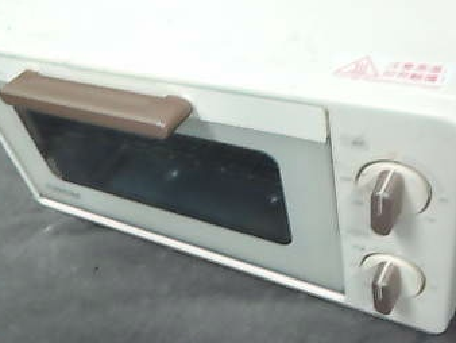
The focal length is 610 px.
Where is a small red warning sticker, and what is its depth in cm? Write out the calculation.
Position in the image: (370, 68)
Endpoints: (340, 64), (448, 76)
Apparent size = √((448 - 340)² + (76 - 64)²) = 109 px
Real size ≈ 5.0 cm
Depth = focal length · real size / apparent size = 610 · 5.0 / 109 = 28.0 cm
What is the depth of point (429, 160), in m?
0.283
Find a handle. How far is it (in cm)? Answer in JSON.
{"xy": [151, 116], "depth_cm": 33.7}
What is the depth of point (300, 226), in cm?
38.2
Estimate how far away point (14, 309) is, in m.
0.525
